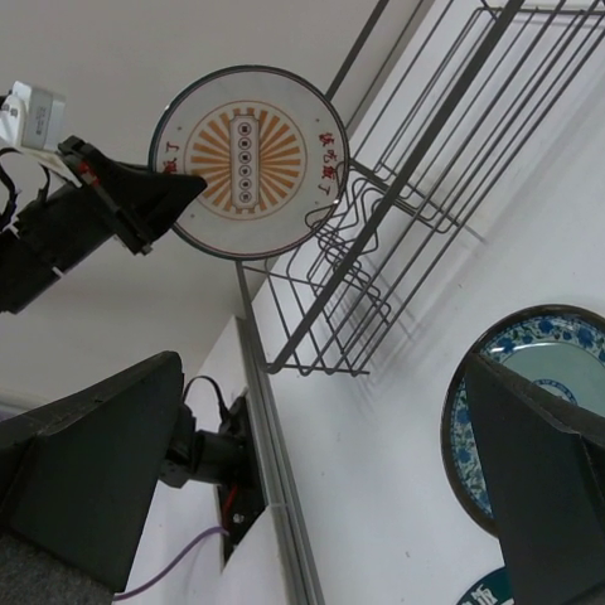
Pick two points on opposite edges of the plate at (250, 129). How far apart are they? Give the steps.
Actual span ≈ 18.3 cm
Edges: (217, 72), (286, 250)
Span in the image = sqrt((286 - 217)^2 + (250 - 72)^2) = 191 px
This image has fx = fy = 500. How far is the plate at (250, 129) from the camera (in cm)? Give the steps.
Depth = focal length * actual span / span in the image = 500 * 18.3 / 191 = 47.9 cm
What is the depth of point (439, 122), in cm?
35.3
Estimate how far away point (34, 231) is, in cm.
38.7
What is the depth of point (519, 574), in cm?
10.4
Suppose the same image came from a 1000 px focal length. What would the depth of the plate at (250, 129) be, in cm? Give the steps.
Depth = focal length * actual span / span in the image = 1000 * 18.3 / 191 = 95.8 cm
